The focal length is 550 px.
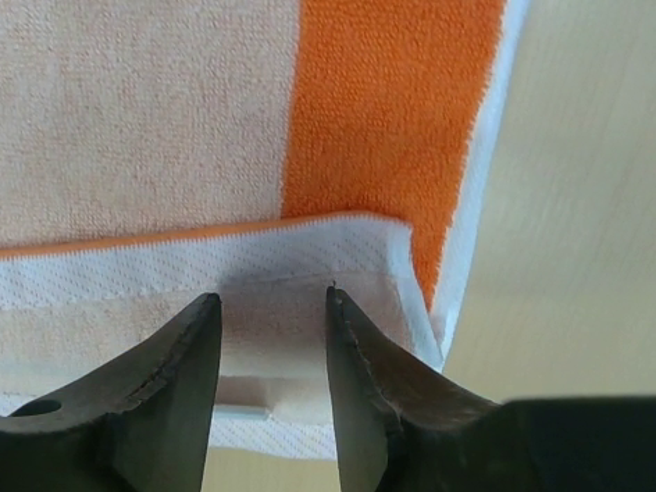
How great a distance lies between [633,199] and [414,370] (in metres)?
0.105

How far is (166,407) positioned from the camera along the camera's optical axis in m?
0.083

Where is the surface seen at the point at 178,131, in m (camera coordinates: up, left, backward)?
(0.030, 0.039, -0.142)

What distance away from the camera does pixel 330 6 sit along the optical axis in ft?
0.427

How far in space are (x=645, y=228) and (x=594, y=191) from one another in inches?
0.84

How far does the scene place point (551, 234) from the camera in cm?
16.5

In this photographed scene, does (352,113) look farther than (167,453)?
Yes

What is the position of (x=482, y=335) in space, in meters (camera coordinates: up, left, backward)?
(-0.029, -0.050, -0.181)

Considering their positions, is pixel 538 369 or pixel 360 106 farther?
pixel 538 369

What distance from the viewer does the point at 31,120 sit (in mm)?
139

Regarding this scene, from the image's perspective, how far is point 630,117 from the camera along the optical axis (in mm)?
149

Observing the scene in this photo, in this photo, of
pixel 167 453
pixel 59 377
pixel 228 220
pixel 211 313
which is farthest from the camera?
pixel 59 377

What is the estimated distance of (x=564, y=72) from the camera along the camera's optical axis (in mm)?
142

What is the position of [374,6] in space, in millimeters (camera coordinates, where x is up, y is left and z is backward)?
(57, -11, -130)

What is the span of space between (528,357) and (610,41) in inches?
3.94

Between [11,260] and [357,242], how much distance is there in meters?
0.103

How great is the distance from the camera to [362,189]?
0.153 m

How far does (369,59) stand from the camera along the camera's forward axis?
13.5 centimetres

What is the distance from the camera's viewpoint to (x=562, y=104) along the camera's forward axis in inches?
5.76

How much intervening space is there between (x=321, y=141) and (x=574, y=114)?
6.7 cm

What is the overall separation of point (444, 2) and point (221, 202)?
3.00 inches

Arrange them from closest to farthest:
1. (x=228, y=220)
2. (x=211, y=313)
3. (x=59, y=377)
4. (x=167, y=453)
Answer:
(x=167, y=453) < (x=211, y=313) < (x=228, y=220) < (x=59, y=377)
